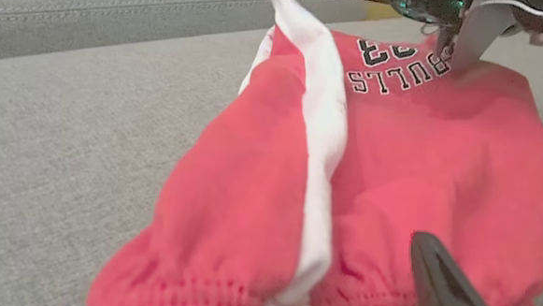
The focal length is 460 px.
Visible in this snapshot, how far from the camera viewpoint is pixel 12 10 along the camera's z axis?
0.407 meters

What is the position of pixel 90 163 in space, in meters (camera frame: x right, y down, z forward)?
(-0.075, 0.005, 0.199)

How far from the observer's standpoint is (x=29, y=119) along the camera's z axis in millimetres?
221

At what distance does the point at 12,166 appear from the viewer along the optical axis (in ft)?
0.627

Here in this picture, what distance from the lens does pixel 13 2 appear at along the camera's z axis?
0.412 meters

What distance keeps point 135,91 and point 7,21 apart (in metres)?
0.216

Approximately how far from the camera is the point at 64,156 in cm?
20.1

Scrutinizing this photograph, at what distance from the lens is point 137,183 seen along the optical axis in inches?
7.56

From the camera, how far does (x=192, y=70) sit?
285 millimetres

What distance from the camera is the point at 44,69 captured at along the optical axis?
0.872 ft

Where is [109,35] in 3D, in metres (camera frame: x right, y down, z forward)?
(-0.145, -0.106, 0.447)

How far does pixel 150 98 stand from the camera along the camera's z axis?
25.1cm

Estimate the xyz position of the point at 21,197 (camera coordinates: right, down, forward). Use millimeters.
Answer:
(-92, 17, 177)
